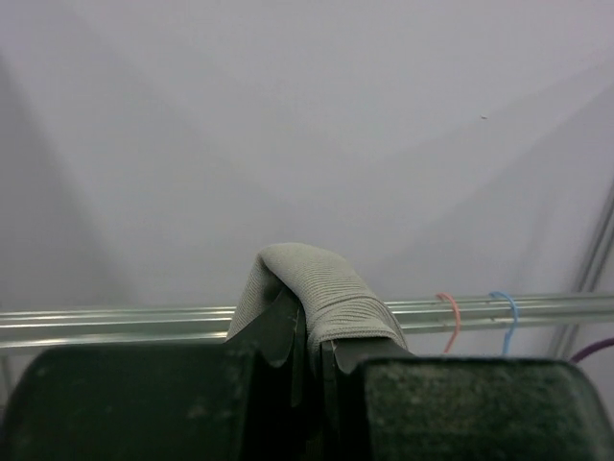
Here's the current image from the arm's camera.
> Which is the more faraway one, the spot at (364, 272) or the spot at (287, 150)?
Between the spot at (364, 272) and the spot at (287, 150), the object deeper in the scene is the spot at (364, 272).
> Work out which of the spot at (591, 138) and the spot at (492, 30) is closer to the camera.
Of the spot at (591, 138) and the spot at (492, 30), nearest the camera position is the spot at (492, 30).
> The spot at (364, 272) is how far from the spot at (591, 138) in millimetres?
The 3D distance between the spot at (591, 138) and the spot at (364, 272) comes to 502 mm.
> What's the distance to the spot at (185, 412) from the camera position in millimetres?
From the viewpoint of this photo, the spot at (185, 412) is 31 mm away.
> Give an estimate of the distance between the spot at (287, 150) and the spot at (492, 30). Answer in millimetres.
Straight-line distance, the spot at (287, 150) to the spot at (492, 30): 379 mm.
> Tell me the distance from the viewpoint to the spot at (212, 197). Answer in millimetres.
From the viewpoint of this photo, the spot at (212, 197) is 599 mm away.
